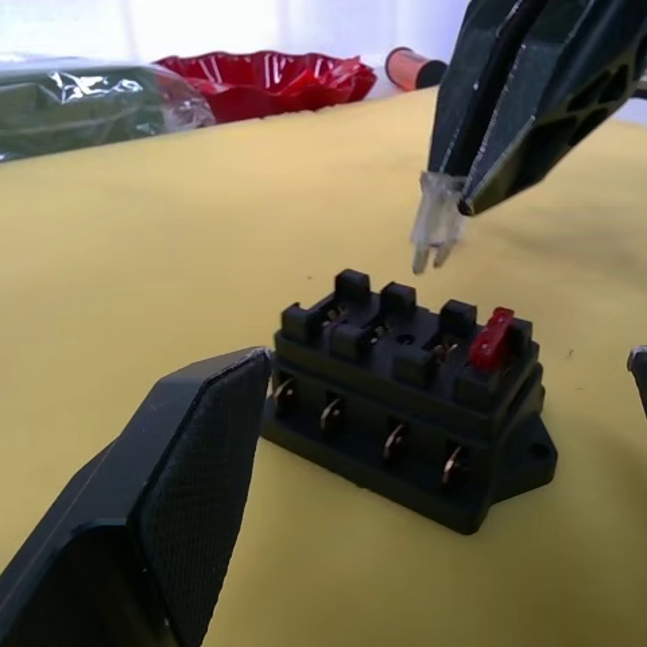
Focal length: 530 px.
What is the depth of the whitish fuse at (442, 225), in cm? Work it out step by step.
True size ~ 1.1 cm
Edges: (416, 221), (464, 229)
Apparent size = sqrt((464 - 416)**2 + (229 - 221)**2) = 49 px
Distance = focal length * true size / apparent size = 530 * 1.1 / 49 = 11.9 cm
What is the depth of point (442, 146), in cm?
10.5
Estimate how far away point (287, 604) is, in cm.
10.1
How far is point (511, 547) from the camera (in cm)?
11.5
